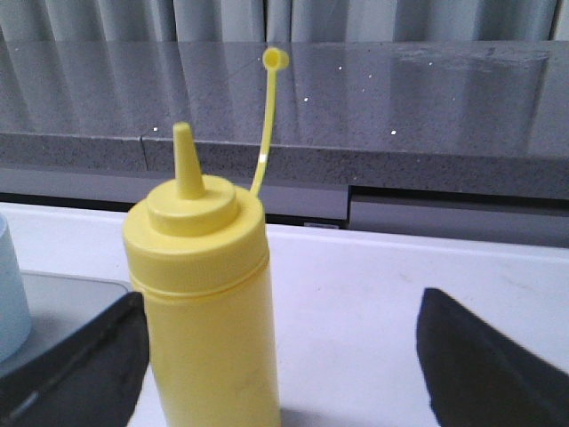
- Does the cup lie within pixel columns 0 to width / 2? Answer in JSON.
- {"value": "yes"}
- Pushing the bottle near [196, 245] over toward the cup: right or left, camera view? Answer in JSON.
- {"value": "left"}
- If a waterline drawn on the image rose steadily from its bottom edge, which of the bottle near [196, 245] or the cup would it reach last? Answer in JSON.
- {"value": "the bottle"}
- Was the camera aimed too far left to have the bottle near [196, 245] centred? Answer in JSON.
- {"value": "no"}
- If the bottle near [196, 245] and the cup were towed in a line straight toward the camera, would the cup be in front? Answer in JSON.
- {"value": "no"}
